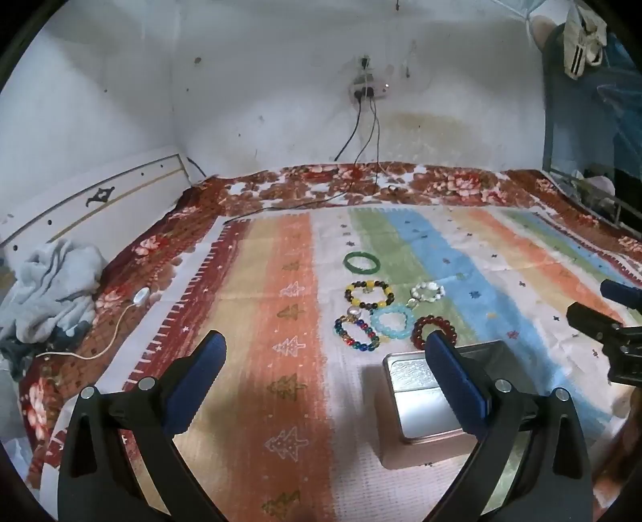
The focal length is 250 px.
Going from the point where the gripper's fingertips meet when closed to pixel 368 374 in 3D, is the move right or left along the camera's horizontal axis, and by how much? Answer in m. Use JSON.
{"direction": "right", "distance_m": 0.051}

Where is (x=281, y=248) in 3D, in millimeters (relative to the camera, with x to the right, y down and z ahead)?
(-101, -39, 566)

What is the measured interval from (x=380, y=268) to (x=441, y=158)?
948 millimetres

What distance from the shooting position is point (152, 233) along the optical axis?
26.33 inches

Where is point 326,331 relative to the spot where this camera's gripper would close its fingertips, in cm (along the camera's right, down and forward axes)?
(0.3, 5.7, 20.4)

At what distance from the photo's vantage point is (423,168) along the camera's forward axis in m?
1.02

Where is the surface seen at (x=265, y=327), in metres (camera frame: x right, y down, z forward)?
(-0.086, 0.090, 0.345)

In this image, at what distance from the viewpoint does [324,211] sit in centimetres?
76.4

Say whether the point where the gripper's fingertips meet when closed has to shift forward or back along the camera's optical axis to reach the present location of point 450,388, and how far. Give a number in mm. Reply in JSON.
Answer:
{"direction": "back", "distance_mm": 53}

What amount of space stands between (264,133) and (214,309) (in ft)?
3.20

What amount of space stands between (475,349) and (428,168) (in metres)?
1.01

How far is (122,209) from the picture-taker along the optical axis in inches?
25.11

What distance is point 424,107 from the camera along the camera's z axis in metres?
0.95

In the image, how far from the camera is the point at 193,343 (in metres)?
0.31

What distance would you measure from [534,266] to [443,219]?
32.4 centimetres

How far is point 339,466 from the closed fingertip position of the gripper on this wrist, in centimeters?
15.4

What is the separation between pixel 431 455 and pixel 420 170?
1108 millimetres

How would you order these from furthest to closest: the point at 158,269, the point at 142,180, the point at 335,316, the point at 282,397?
the point at 142,180 > the point at 158,269 > the point at 335,316 > the point at 282,397

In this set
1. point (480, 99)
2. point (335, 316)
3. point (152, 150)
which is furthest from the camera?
point (480, 99)

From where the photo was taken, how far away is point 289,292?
16.47 inches

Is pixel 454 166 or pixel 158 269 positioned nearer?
pixel 158 269

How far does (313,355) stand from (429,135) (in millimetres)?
1175

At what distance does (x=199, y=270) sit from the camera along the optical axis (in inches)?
19.51

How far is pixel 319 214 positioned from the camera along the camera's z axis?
74.4cm

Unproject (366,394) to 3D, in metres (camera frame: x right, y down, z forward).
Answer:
(0.046, 0.142, 0.242)

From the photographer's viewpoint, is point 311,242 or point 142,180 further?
point 142,180

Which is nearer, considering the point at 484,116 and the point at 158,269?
the point at 158,269
